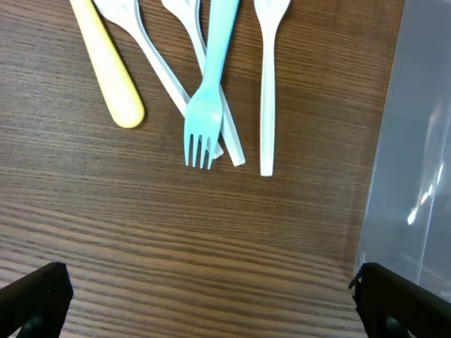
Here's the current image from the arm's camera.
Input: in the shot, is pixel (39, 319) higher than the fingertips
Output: no
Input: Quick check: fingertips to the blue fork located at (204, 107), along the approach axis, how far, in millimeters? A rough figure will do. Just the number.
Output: 133
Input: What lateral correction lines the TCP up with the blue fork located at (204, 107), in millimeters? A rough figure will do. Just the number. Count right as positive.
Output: -7
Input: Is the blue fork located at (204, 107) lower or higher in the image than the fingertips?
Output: higher
